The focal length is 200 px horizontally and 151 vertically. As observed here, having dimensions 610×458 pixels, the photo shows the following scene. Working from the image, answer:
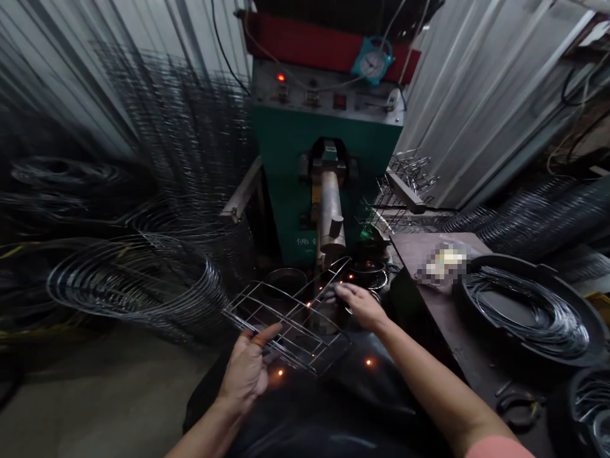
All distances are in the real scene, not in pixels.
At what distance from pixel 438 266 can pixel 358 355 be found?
17.07 inches

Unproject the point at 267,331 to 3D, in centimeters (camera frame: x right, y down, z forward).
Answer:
(-5.3, 20.5, 32.1)

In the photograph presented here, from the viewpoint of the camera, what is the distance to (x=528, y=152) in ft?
3.307

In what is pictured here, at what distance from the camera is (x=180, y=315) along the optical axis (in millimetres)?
591

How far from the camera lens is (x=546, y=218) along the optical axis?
0.766 metres

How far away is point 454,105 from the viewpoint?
881 mm

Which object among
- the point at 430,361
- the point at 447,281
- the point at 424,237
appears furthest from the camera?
the point at 424,237

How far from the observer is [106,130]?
113.1cm

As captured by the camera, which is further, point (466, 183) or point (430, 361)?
point (466, 183)

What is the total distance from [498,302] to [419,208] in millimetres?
524

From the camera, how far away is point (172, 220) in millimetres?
812

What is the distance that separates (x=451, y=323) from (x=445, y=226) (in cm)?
101.1

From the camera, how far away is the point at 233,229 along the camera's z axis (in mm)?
697

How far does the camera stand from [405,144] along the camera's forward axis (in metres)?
1.061

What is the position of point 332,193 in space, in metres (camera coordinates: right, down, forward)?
(0.059, -0.099, 0.418)

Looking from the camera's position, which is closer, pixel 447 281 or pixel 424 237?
pixel 447 281

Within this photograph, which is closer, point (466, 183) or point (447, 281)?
point (447, 281)

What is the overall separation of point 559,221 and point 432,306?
1.011 m

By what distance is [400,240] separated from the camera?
75.8 centimetres

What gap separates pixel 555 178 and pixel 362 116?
1.440 m

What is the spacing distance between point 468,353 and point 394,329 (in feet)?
1.150

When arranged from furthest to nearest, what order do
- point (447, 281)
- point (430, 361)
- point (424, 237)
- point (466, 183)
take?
point (466, 183), point (424, 237), point (447, 281), point (430, 361)

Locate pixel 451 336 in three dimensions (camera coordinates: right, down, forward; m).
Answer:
(0.386, 0.381, 0.452)
